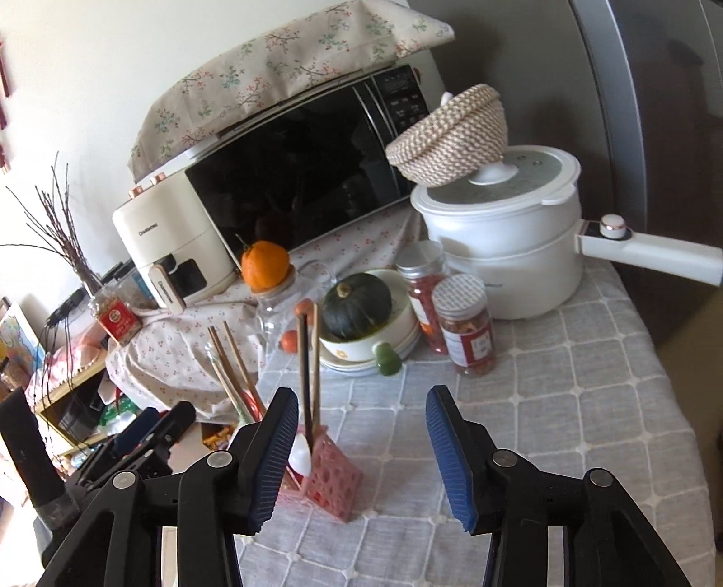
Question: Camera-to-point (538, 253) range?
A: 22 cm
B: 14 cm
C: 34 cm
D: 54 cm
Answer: C

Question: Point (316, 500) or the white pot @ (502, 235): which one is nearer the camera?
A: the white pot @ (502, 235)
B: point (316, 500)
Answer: B

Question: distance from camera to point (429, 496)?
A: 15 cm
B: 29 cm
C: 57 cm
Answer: B

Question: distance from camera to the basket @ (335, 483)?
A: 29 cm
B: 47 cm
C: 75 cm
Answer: A

